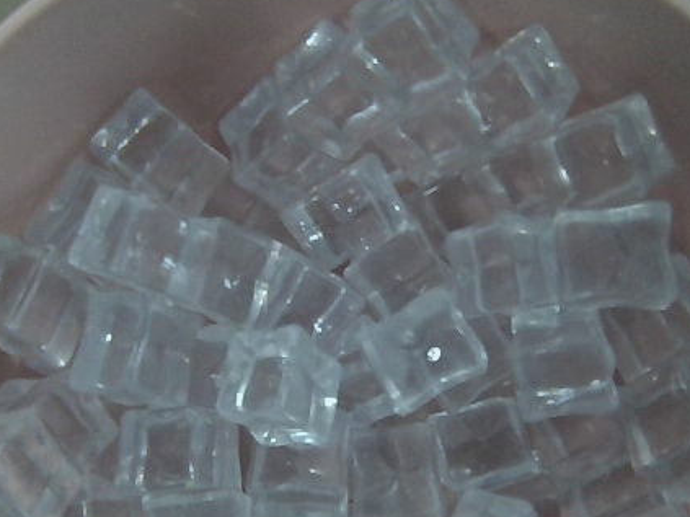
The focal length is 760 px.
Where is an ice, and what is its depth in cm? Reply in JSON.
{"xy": [144, 144], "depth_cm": 18.5}
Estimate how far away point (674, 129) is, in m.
0.175
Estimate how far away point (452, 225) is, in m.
0.200
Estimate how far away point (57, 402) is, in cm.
17.1
